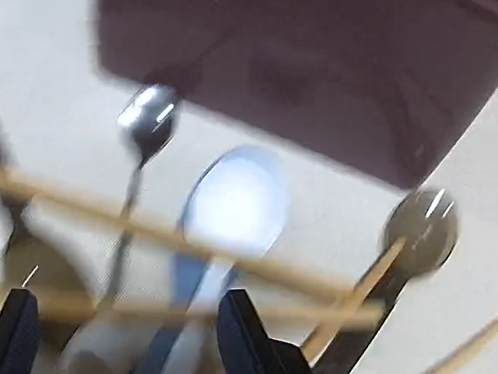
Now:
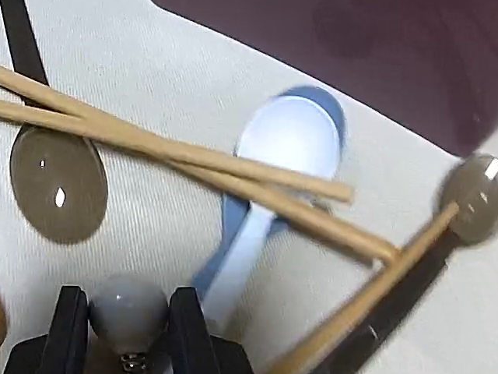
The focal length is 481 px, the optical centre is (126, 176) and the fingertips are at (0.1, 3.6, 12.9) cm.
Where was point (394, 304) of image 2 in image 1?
[350, 340]
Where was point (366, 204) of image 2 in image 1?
[317, 248]
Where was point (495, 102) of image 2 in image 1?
[434, 135]
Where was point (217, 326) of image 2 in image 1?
out of view
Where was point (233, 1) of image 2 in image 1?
[173, 61]
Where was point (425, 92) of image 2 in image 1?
[365, 131]
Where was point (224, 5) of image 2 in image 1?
[166, 65]
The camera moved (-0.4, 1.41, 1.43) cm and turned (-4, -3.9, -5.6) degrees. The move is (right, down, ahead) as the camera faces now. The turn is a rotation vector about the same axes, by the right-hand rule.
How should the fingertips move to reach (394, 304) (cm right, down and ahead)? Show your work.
Match in image 1: (350, 340)
Lens distortion: too large to triangulate
Depth by eye ~ 14.0 cm
Right of the camera ~ 9.0 cm
Down from the camera ~ 4.3 cm
From the fingertips = (right, down, depth) - fingertips = (9.0, 4.3, 14.0) - (0.1, 3.6, 12.9) = (8.9, 0.7, 1.1) cm
Is that point where the fingertips would close? no
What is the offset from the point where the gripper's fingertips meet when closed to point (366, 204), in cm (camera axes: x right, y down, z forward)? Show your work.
Match in image 1: (317, 248)
Lens distortion: too large to triangulate
Depth by eye ~ 16.4 cm
Right of the camera ~ 9.0 cm
Down from the camera ~ 1.1 cm
From the fingertips = (right, down, depth) - fingertips = (9.0, 1.1, 16.4) - (0.1, 3.6, 12.9) = (8.9, -2.5, 3.5) cm
Is that point where the fingertips would close? no
